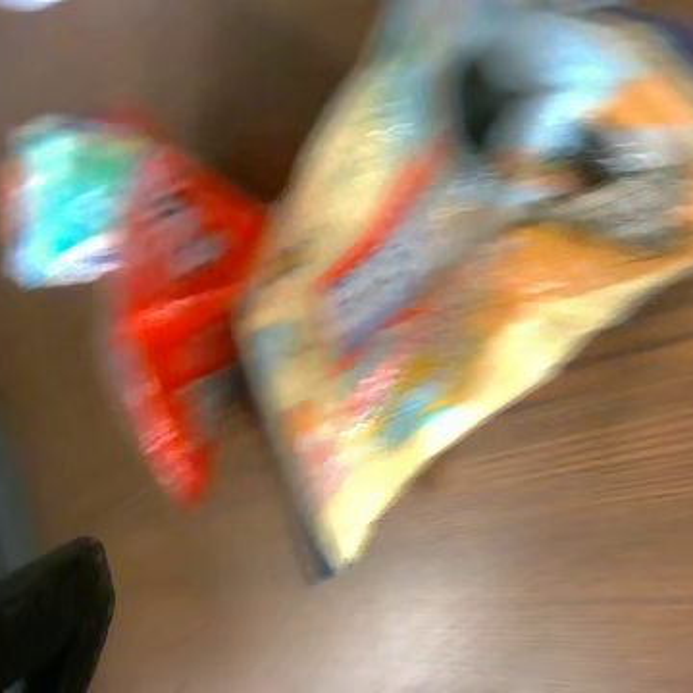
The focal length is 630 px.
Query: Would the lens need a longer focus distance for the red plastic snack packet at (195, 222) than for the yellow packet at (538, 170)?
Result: yes
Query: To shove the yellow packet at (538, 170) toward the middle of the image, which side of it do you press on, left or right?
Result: right
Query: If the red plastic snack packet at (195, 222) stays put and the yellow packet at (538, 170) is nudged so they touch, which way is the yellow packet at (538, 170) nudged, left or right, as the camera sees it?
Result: left
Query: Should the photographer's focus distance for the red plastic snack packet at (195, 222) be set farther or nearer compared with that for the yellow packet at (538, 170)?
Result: farther
